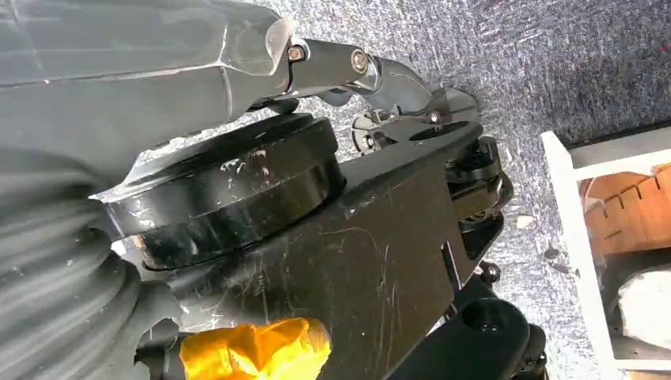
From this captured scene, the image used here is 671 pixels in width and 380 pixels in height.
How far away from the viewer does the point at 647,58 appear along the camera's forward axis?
32.2cm

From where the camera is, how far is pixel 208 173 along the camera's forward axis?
113mm

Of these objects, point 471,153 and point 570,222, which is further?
point 570,222

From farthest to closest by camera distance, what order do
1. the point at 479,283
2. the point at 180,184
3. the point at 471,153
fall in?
the point at 479,283, the point at 471,153, the point at 180,184

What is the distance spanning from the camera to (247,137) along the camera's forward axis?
0.406 feet

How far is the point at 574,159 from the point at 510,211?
0.099m

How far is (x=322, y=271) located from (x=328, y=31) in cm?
36.5

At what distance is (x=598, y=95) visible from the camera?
1.131 ft

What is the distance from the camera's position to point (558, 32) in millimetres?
336

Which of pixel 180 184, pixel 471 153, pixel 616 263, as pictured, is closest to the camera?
pixel 180 184

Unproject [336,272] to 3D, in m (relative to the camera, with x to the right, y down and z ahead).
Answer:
(-0.003, 0.030, 0.131)

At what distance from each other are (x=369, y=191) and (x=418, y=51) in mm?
301

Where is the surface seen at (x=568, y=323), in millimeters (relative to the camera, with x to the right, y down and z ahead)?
(289, 164, 435)

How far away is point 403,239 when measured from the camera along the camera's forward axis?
153mm

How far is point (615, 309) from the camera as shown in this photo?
1.153 ft

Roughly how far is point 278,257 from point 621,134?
39.7 centimetres

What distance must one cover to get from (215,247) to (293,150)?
44mm

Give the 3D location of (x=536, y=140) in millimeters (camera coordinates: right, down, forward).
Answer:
(216, -62, 380)

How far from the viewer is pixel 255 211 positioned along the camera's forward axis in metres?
0.121

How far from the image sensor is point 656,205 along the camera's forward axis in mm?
352

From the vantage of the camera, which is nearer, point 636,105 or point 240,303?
point 240,303

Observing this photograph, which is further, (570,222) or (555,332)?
(555,332)

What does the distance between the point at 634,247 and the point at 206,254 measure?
44.1cm
